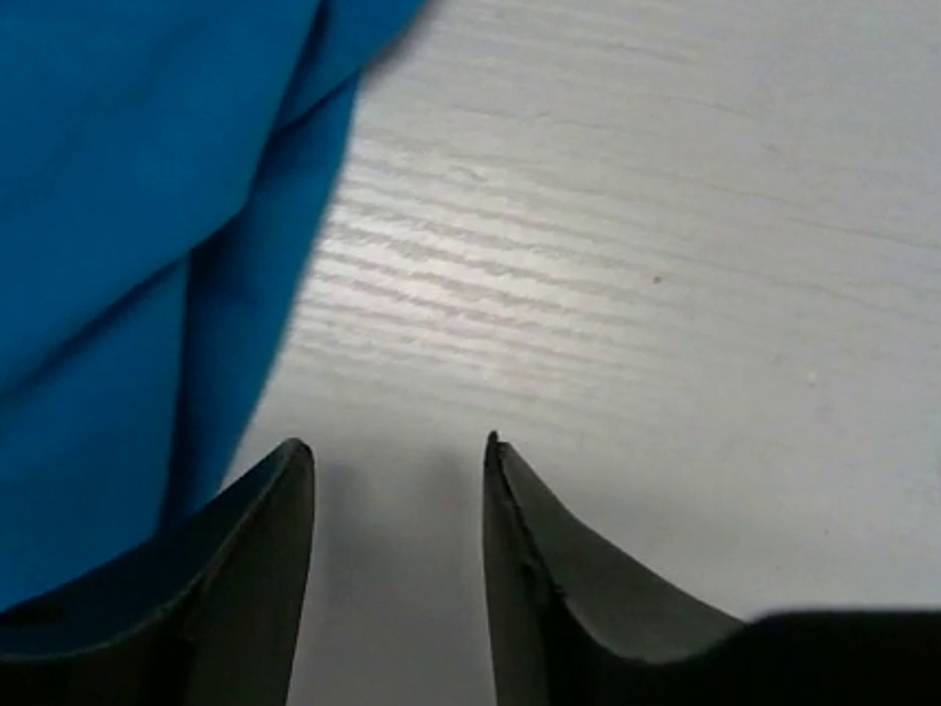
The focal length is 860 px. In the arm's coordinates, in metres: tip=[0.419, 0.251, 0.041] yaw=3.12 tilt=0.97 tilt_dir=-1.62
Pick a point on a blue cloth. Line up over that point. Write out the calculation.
Blue cloth: pixel (49, 62)
Going straight down, the gripper lands at: (397, 458)
Gap right in the image ≈ -0.065 m
Gap up in the image ≈ 0.072 m
Image right, in the arm's axes = (cos(yaw), sin(yaw)) = (cos(3.12), sin(3.12)) = (-1.000, 0.022)
Image up, in the arm's axes = (-sin(yaw), cos(yaw)) = (-0.022, -1.000)
Move = gap right × image right + gap up × image up = -0.065 × (-1.000, 0.022) + 0.072 × (-0.022, -1.000) = (0.063, -0.073) m
New position = tip + move = (0.419, 0.251) + (0.063, -0.073) = (0.482, 0.178) m
Length of the move = √(0.063² + (-0.073)²) = 0.096 m
Lined up already (within 0.02 m)? 0.096 ≥ 0.02, so no
